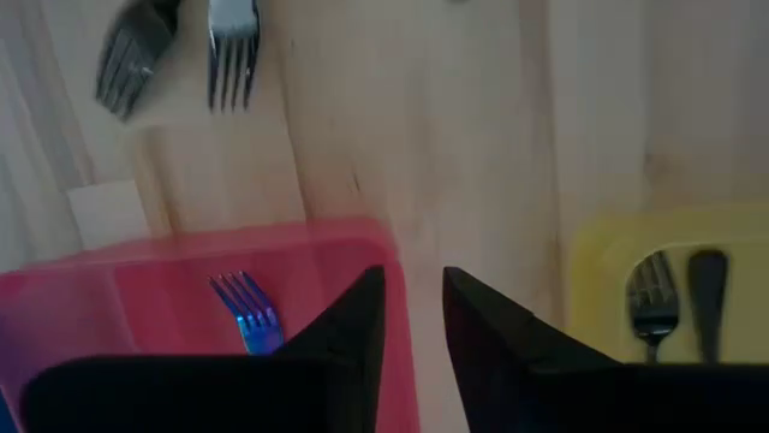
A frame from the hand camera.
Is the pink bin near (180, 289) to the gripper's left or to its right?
left
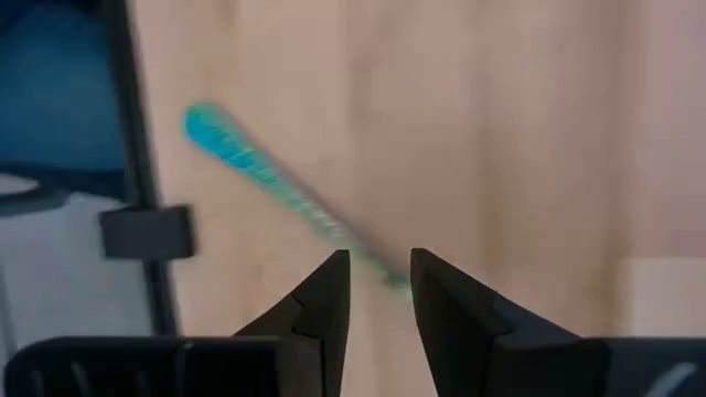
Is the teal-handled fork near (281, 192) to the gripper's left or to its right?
left
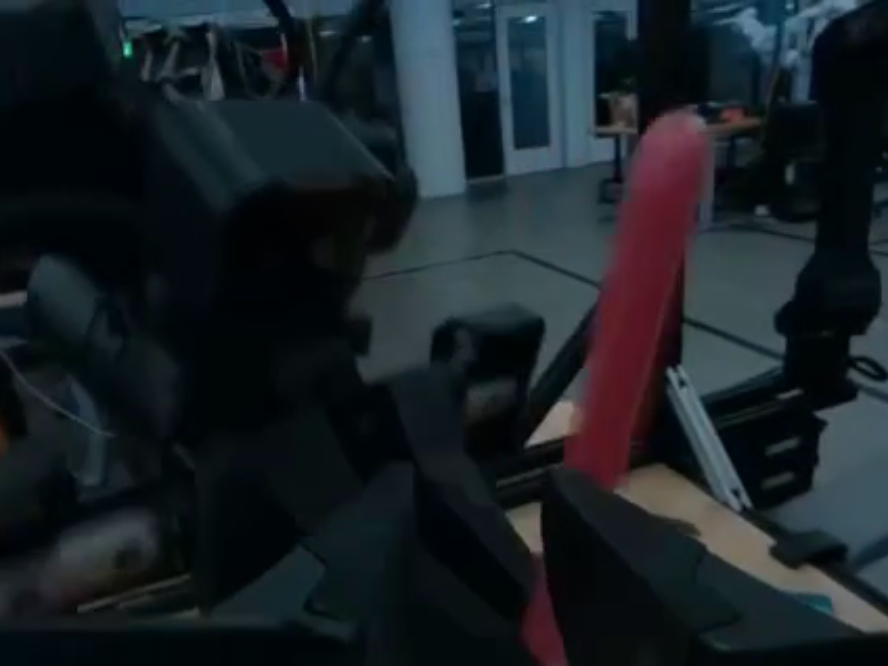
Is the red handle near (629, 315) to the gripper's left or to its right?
right
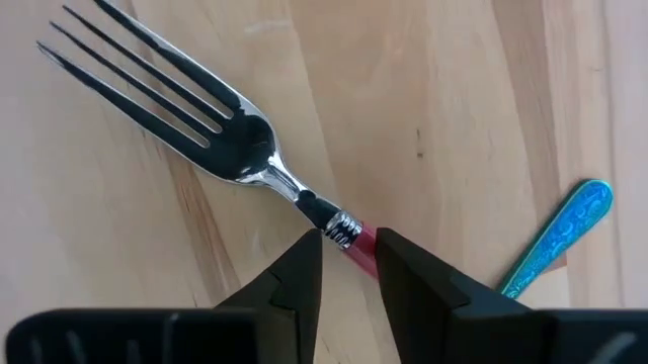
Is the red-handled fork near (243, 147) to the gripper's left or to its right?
left
